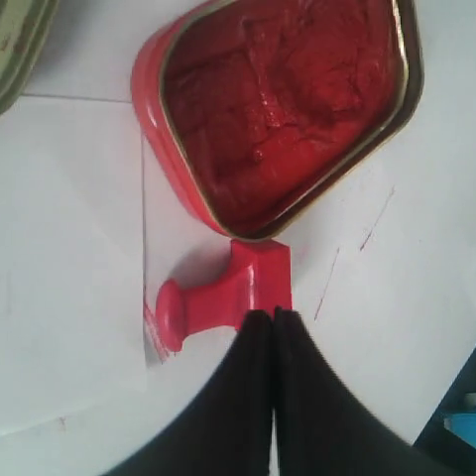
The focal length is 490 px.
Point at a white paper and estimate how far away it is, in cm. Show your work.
Position in the image: (47, 235)
Opposite edges: (47, 99), (47, 419)
Apparent size = 419 - 99 = 320 px
True size ≈ 10.5 cm
Depth = focal length · true size / apparent size = 490 · 10.5 / 320 = 16.1 cm
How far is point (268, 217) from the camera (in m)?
0.196
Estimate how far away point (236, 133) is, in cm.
18.4
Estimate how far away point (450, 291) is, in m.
0.335
